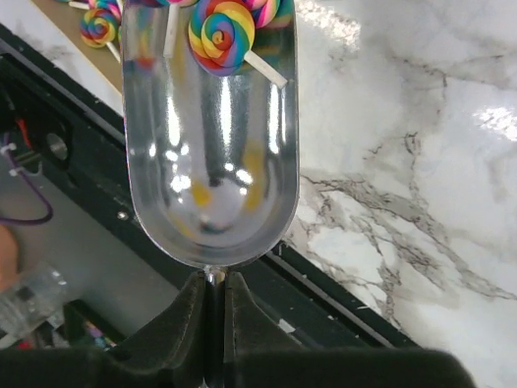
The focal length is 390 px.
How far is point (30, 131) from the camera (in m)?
0.421
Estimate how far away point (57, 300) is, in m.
0.664
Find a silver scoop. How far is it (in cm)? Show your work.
Location: (213, 139)
Opposite edges: (142, 225), (290, 220)
Size in pixels = sqrt((290 - 142)^2 + (225 - 220)^2) = 148 px
Physical size: about 5.1 cm
Distance from the camera = focal length * physical size / size in pixels = 390 * 5.1 / 148 = 13.4 cm
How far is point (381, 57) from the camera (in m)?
0.198
